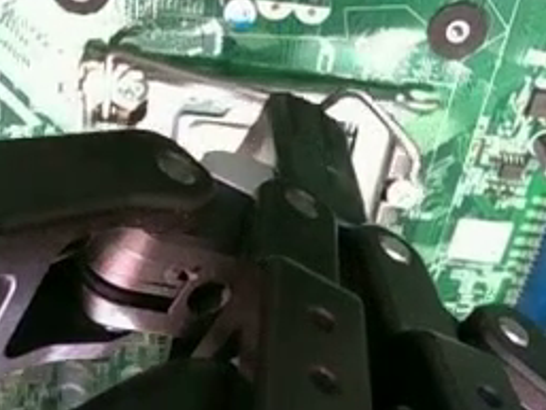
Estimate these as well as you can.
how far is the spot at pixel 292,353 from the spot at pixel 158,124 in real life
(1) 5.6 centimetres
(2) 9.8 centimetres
2
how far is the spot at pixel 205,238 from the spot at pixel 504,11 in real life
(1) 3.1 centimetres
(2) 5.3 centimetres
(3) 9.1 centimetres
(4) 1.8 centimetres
3
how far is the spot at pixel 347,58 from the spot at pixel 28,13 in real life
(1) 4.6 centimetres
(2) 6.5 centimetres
2
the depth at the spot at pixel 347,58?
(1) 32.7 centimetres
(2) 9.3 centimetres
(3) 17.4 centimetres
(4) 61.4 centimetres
3
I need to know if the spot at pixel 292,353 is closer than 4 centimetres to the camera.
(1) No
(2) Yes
1
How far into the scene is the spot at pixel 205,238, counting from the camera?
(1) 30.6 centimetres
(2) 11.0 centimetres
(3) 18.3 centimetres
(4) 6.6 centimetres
2
